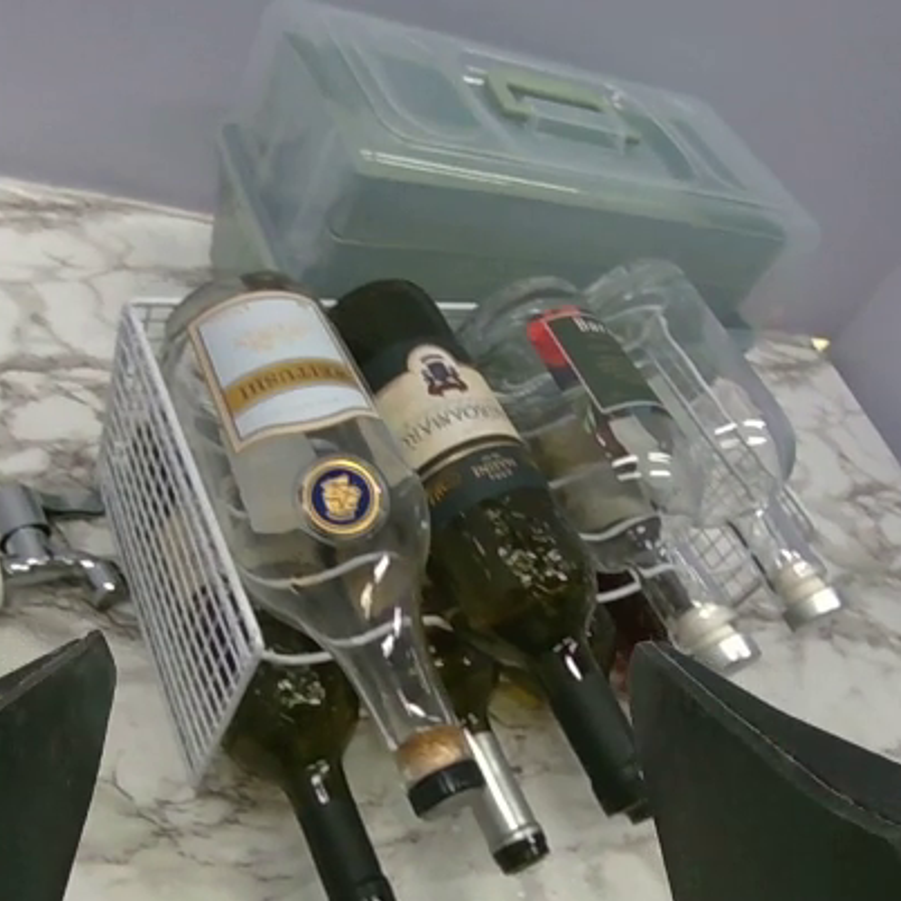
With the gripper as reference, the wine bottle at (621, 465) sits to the right.
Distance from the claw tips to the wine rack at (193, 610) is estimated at 27 centimeters.
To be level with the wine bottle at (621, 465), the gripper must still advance 24 centimeters.
